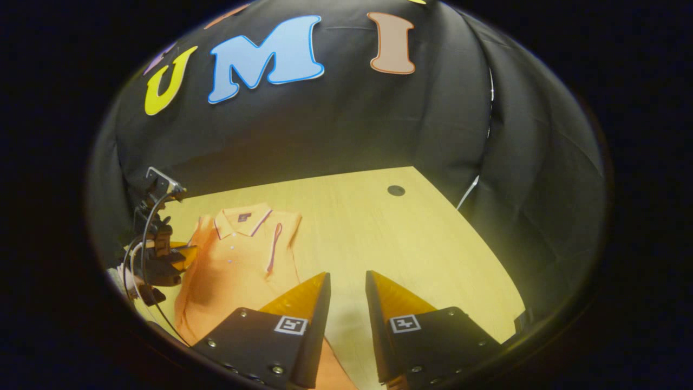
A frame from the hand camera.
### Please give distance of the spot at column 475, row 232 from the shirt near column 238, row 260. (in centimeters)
57.6

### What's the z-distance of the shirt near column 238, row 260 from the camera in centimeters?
31.4

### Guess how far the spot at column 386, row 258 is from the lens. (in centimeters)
32.9

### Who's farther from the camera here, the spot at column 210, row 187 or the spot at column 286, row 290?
spot at column 210, row 187

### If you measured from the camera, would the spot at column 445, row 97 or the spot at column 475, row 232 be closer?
spot at column 475, row 232

